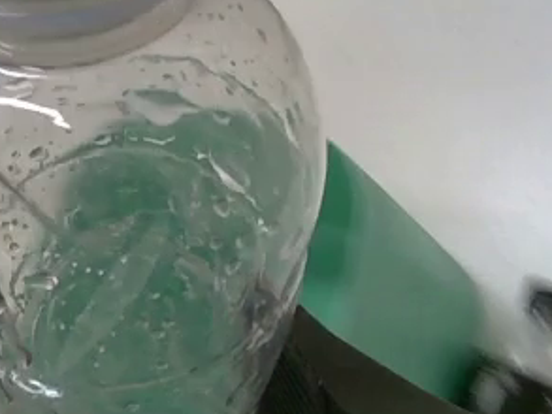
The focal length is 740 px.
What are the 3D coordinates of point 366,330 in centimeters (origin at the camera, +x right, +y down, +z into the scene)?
(4.3, 6.1, 37.6)

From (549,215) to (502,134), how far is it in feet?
0.23

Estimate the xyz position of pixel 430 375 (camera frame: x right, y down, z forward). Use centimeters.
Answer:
(9.2, 10.2, 47.0)

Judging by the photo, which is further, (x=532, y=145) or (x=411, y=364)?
(x=532, y=145)

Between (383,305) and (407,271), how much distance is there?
4.0 cm

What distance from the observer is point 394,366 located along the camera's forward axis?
16.64 inches

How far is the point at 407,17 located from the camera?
64.3 cm

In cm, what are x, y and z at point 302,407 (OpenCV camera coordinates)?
(0.3, 2.6, 9.7)

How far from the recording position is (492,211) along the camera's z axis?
1.888ft

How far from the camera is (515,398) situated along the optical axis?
1.594 ft

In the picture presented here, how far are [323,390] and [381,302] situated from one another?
30.2 centimetres

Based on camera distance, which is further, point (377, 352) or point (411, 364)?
point (411, 364)

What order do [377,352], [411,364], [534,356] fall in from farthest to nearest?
[534,356]
[411,364]
[377,352]

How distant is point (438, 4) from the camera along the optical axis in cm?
63.3

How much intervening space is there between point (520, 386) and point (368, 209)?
19.9cm

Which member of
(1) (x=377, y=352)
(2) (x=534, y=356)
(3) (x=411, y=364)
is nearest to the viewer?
(1) (x=377, y=352)

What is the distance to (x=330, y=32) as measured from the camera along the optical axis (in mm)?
675

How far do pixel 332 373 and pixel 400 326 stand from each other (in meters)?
0.33

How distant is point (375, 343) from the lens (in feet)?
1.28

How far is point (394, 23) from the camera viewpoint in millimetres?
648

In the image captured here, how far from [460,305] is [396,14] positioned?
0.26 meters

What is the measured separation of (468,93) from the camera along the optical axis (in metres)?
0.60
